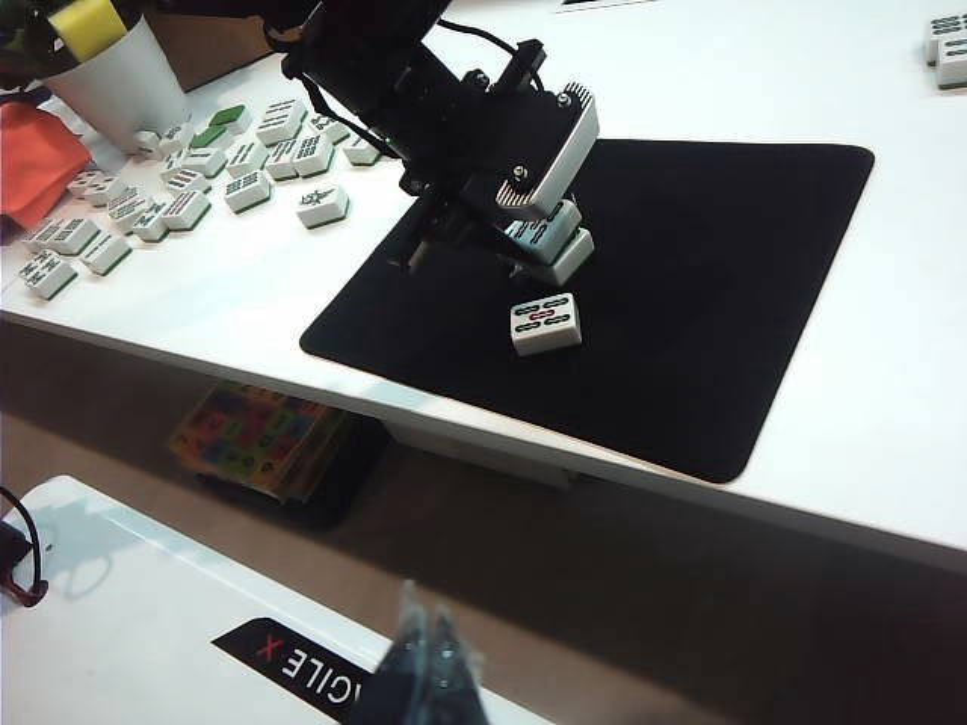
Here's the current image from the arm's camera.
Distance of the black label strip from the gripper fingertips? Use a full sentence. Answer: The distance separating the black label strip from the fingertips is 324 mm.
